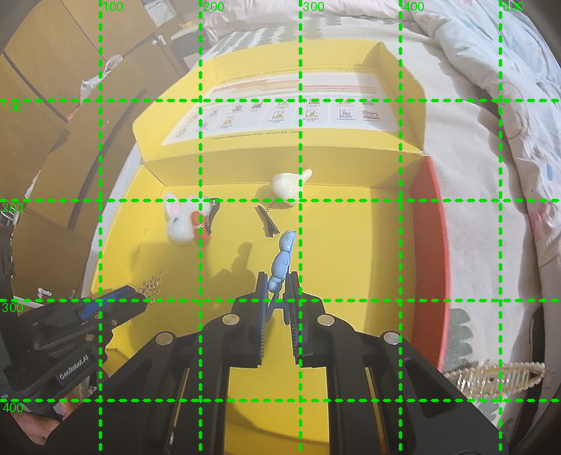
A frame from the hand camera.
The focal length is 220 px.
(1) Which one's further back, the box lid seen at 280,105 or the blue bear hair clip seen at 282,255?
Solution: The box lid.
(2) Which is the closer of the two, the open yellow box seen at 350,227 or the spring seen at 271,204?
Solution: The open yellow box.
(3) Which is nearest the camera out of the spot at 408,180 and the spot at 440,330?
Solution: The spot at 440,330.
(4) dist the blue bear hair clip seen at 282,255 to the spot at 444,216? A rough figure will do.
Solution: Around 12 cm.
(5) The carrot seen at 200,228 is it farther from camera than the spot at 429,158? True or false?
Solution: True.
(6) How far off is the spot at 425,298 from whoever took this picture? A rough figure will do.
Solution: Around 13 cm.
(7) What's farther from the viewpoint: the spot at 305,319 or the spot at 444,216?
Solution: The spot at 444,216.
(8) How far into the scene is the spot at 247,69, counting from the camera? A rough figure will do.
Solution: Around 33 cm.
